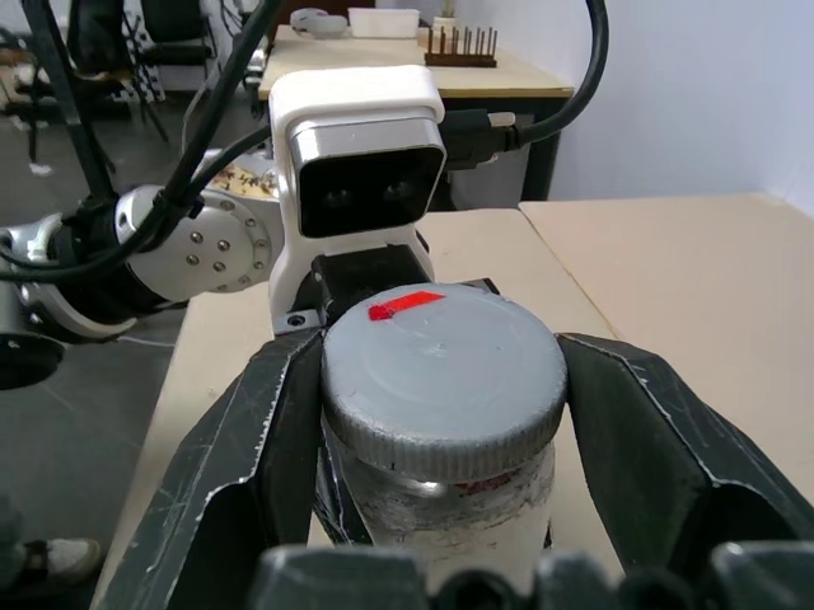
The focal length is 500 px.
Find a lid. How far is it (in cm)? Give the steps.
Pixel: (445, 375)
Endpoints: (323, 378), (564, 388)
Apparent span = sqrt((564 - 323)^2 + (388 - 378)^2) = 241 px
Actual span ≈ 4.3 cm
Depth = focal length * actual span / apparent span = 500 * 4.3 / 241 = 8.9 cm
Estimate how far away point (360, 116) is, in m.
0.128
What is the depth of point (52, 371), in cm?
26.5
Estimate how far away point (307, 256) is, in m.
0.167
